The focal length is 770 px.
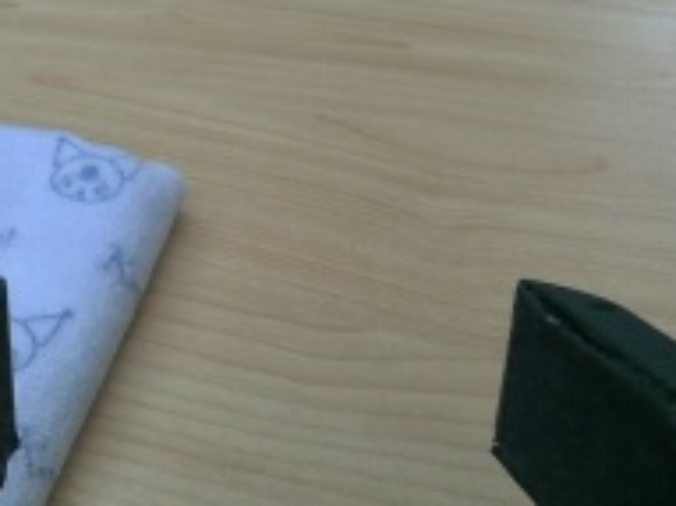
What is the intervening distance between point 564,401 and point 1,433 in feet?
0.218

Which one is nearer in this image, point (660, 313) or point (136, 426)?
point (136, 426)

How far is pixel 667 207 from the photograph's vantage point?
264mm

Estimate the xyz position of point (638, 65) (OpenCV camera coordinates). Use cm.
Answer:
(11.2, -7.2, 32.3)

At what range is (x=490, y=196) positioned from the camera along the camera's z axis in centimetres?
26.2

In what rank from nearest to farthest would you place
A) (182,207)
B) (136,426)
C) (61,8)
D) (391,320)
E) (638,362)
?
(638,362) → (136,426) → (391,320) → (182,207) → (61,8)

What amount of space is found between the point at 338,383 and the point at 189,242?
0.067m

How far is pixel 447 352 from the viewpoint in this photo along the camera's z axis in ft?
0.704

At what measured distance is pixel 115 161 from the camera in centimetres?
21.7

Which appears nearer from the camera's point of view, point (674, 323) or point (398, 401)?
point (398, 401)

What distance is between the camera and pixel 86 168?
214 mm

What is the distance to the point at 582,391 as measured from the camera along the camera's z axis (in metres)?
0.088

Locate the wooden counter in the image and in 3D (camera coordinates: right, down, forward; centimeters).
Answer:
[433, 122], at (3.2, -4.7, 28.9)

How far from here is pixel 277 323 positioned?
0.709 ft

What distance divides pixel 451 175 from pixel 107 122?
0.123m

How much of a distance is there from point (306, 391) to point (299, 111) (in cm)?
12.4

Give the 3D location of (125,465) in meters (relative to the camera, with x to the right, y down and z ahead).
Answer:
(-0.051, 0.052, 0.180)

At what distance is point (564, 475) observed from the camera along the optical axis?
92 mm
